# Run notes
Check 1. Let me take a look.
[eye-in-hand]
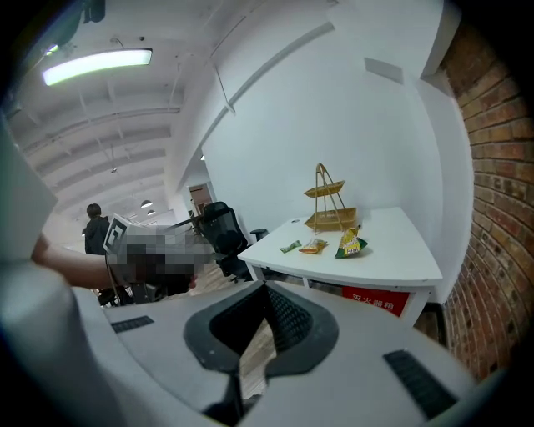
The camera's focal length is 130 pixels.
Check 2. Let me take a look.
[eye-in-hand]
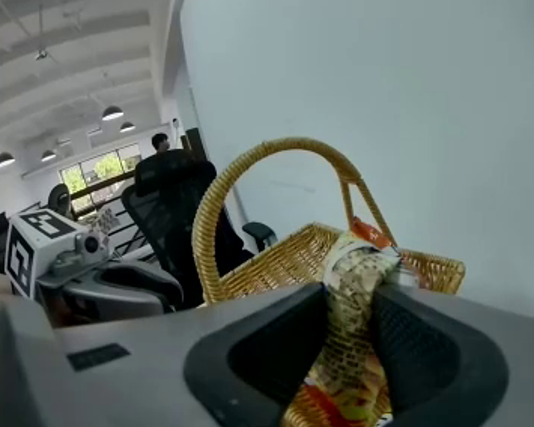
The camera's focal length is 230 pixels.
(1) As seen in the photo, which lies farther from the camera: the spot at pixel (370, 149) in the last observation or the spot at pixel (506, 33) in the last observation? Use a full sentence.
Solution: For the spot at pixel (370, 149) in the last observation versus the spot at pixel (506, 33) in the last observation, the deeper object is the spot at pixel (370, 149) in the last observation.
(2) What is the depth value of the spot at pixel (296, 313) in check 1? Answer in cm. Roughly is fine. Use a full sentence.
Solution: The spot at pixel (296, 313) in check 1 has a depth from the camera of 6 centimeters.
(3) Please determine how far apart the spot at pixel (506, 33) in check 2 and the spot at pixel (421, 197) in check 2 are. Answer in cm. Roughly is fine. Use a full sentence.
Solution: A string stretched from the spot at pixel (506, 33) in check 2 to the spot at pixel (421, 197) in check 2 would measure 28 centimeters.
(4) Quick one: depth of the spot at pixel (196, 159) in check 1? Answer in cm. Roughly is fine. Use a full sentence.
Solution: Along the camera's viewing axis, the spot at pixel (196, 159) in check 1 is 217 centimeters out.
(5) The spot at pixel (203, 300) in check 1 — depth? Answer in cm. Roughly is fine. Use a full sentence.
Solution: Looking through the camera, the spot at pixel (203, 300) in check 1 is about 6 centimeters away.
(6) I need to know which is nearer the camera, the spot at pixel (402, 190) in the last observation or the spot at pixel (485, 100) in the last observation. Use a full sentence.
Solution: Between the spot at pixel (485, 100) in the last observation and the spot at pixel (402, 190) in the last observation, the nearer to the camera turns out to be the spot at pixel (485, 100) in the last observation.
